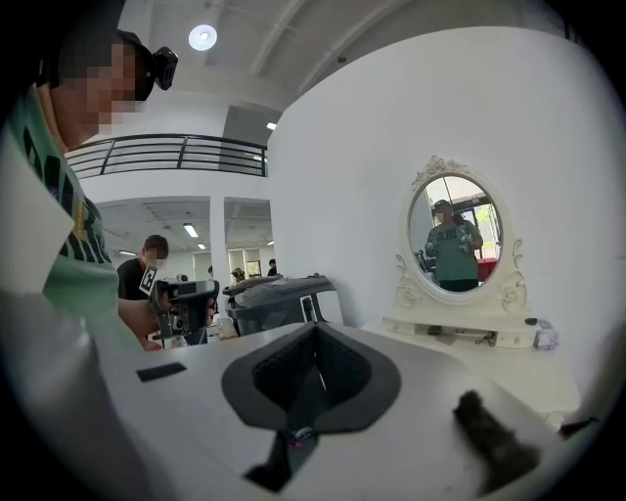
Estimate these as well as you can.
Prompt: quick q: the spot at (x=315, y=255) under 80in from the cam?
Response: yes

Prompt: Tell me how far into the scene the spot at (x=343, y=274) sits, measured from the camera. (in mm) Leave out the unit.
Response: 1149

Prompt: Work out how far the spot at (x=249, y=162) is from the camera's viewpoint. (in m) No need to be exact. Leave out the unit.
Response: 2.57

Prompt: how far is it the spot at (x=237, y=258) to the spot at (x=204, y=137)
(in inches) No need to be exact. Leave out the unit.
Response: 176

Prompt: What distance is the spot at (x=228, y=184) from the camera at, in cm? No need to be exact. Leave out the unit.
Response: 212

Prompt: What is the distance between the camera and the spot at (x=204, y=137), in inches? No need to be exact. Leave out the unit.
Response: 82

